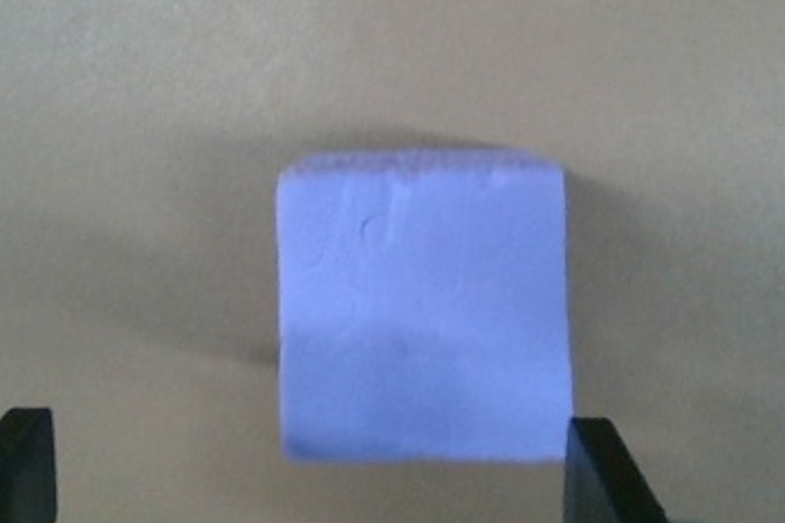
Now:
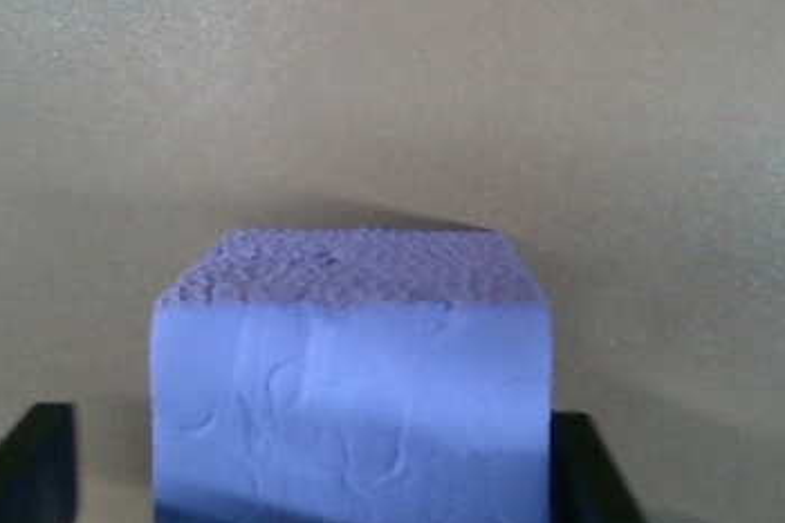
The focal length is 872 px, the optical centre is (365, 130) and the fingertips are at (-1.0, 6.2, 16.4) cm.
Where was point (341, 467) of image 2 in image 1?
[417, 290]
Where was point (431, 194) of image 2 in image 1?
[469, 120]
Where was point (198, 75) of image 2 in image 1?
[281, 33]
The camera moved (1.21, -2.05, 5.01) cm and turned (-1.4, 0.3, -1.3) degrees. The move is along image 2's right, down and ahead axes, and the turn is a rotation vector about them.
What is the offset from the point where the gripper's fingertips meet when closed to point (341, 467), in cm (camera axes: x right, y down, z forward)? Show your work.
In image 1: (417, 290)
Lens distortion: small
Without the rotation = (417, 290) rotated by (1.4, -0.3, 1.3) degrees = (409, 269)
Parallax in y = 269 - 467 = -198 px
Pixels from centre = 269 - 130 = 139 px
Depth = (focal length * move down - pixels from centre * move ahead) / parallax = (872 * (-2.05) - 139 * 5.01) / (-198) = (-1787.6 - 696.39) / (-198) = -2483.99 / (-198) = 12.5 cm
Right of the camera = (x - centre x) * depth / focal length = (341 - 365) * 12.5 / 872 = -0.3 cm
Down from the camera = (y - centre y) * depth / focal length = (467 - 130) * 12.5 / 872 = 4.8 cm
Offset = (right, down, depth) - fingertips = (-0.3, 4.8, 12.5) - (-1.0, 6.2, 16.4) = (0.7, -1.4, -3.9) cm
Between the fingers? maybe
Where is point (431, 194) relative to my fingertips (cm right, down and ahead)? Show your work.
In image 1: (469, 120)
Lens distortion: small
Without the rotation = (469, 120) rotated by (1.4, -0.3, 1.3) degrees = (465, 101)
Parallax in y = 101 - 194 = -93 px
Pixels from centre = 101 - 130 = -29 px
Depth = (focal length * move down - pixels from centre * move ahead) / parallax = (872 * (-2.05) - (-29) * 5.01) / (-93) = (-1787.6 - (-145.29)) / (-93) = -1642.31 / (-93) = 17.7 cm
Right of the camera = (x - centre x) * depth / focal length = (431 - 365) * 17.7 / 872 = 1.3 cm
Down from the camera = (y - centre y) * depth / focal length = (194 - 130) * 17.7 / 872 = 1.3 cm
Offset = (right, down, depth) - fingertips = (1.3, 1.3, 17.7) - (-1.0, 6.2, 16.4) = (2.3, -4.9, 1.3) cm
Between the fingers? no
